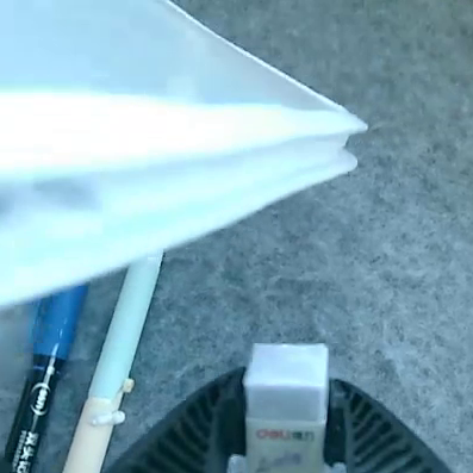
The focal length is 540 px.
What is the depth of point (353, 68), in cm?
28.1
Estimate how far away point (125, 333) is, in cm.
21.0
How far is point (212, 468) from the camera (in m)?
0.099
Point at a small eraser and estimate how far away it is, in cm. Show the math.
Location: (285, 443)
Edges: (246, 458), (323, 458)
Size in the image = 323 - 246 = 77 px
True size ≈ 1.7 cm
Depth = focal length · true size / size in the image = 540 · 1.7 / 77 = 11.9 cm
